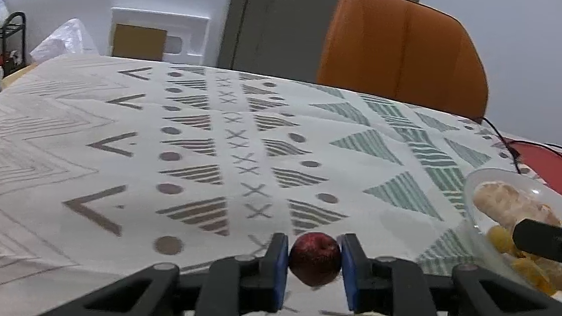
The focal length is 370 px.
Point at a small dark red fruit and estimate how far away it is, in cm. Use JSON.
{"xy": [314, 258], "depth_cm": 13.0}
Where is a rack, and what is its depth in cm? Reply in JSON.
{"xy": [19, 21], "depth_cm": 124.1}
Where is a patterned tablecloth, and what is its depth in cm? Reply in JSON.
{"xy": [201, 141], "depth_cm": 32.8}
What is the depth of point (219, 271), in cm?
9.1
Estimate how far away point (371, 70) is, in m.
0.797
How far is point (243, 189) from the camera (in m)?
0.273
